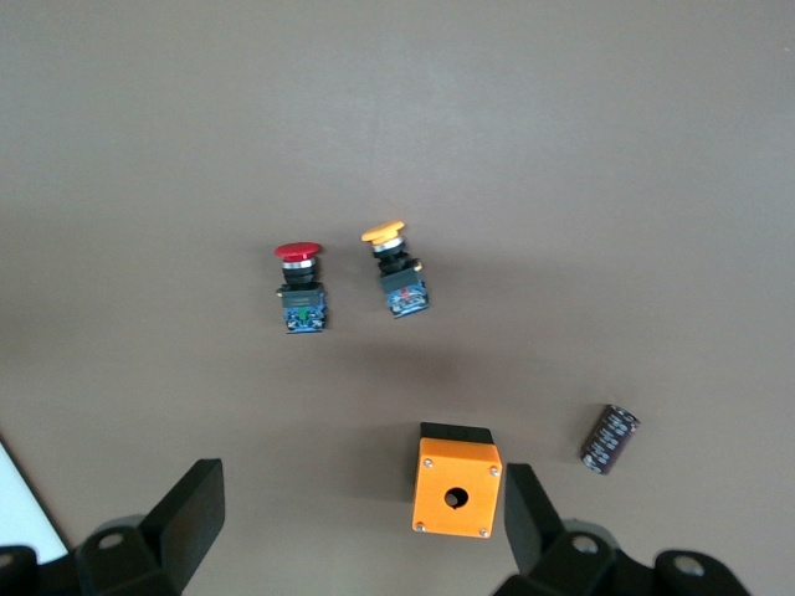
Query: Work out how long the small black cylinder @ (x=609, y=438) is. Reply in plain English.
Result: 6.5 centimetres or so.
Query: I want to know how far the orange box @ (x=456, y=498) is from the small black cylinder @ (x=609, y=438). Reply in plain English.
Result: About 15.6 centimetres apart.
